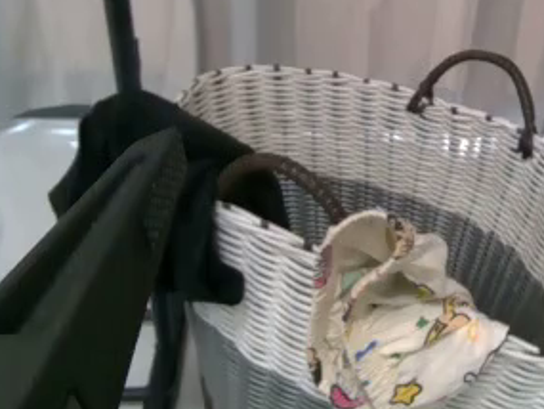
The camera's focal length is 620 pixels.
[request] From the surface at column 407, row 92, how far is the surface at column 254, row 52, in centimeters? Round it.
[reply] 67 cm
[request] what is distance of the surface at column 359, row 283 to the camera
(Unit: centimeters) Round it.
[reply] 40 cm
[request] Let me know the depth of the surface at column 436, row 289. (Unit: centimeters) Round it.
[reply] 40 cm
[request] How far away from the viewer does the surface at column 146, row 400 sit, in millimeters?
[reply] 876 mm
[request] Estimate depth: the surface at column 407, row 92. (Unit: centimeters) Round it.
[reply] 67 cm
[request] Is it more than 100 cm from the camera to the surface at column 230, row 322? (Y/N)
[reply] N
